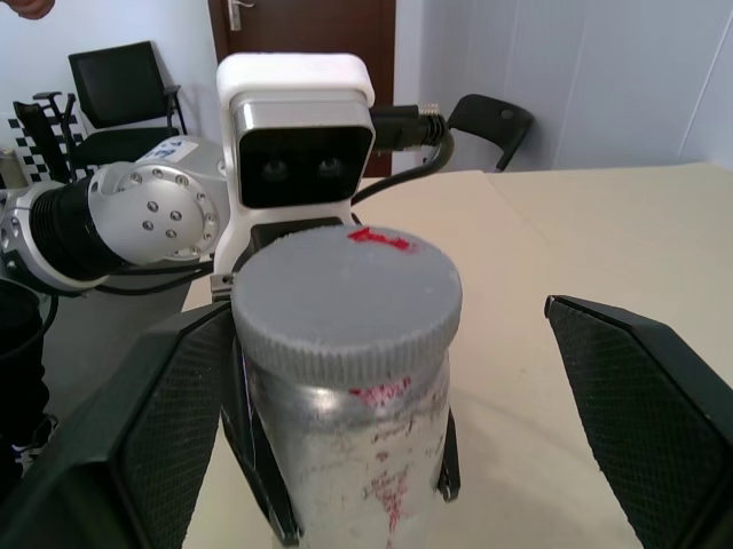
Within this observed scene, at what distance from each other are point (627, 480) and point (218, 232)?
0.725 feet

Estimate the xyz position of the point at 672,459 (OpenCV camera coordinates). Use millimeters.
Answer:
(45, 27, 63)

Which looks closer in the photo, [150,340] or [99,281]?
[150,340]

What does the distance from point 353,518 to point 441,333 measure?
0.05m

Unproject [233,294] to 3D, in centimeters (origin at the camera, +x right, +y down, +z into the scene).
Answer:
(-2.6, 0.5, 9.5)

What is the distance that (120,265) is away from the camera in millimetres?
262

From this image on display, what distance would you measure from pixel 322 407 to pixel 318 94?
87 mm

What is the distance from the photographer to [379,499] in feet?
0.33

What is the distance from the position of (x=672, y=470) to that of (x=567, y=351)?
33 millimetres

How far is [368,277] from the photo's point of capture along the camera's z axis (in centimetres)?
9.4

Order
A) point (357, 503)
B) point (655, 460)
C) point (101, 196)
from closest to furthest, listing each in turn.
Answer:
point (655, 460) < point (357, 503) < point (101, 196)

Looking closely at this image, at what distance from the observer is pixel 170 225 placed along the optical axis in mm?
235

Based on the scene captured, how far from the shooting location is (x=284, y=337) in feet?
0.26

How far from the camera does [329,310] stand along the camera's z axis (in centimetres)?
8.4

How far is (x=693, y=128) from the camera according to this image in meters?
0.87

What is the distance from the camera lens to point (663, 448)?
6.5cm

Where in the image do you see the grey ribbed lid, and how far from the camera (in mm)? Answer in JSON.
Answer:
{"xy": [347, 300], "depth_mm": 87}

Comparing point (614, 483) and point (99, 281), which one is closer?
point (614, 483)
